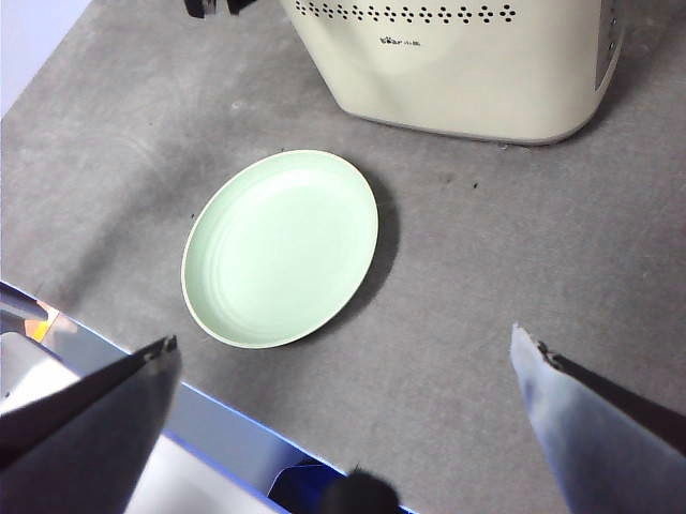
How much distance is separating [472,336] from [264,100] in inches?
14.44

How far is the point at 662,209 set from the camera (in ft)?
1.153

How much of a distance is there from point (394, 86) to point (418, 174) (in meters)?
0.082

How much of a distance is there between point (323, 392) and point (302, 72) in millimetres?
365

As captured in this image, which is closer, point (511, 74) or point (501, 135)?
point (511, 74)

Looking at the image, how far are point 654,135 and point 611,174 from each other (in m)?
0.045

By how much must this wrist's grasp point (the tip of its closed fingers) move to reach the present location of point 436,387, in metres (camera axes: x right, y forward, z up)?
(0.063, 0.223, -0.071)

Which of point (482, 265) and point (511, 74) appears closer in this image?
point (511, 74)

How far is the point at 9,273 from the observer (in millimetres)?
594

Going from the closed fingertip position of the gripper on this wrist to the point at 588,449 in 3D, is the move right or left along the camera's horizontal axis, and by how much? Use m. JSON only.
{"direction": "right", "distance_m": 0.049}

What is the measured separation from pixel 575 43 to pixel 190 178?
0.409 metres

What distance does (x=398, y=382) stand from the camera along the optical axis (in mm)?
369

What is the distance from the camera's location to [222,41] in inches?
25.12

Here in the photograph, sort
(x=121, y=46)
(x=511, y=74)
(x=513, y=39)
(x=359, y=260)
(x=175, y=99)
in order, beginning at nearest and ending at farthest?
(x=513, y=39)
(x=511, y=74)
(x=359, y=260)
(x=175, y=99)
(x=121, y=46)

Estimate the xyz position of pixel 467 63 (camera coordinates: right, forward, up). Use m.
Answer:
(0.081, 0.337, 0.134)

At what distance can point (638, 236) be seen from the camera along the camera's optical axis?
0.350 metres

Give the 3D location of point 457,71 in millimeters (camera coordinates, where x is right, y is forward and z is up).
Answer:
(76, 348, 133)

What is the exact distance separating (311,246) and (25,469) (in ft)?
1.214

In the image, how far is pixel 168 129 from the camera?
1.974 ft

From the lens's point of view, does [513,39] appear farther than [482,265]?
No

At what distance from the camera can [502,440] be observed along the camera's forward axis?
0.328 meters

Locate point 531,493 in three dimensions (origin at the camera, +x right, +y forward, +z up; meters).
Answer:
(0.114, 0.310, -0.152)

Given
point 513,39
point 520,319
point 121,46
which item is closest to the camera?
point 513,39

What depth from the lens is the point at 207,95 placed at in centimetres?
60.2

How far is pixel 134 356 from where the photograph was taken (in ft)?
0.367

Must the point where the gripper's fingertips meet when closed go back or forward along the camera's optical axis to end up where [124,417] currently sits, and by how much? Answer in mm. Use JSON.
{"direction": "back", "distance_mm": 33}

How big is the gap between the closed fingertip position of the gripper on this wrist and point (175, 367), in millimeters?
46
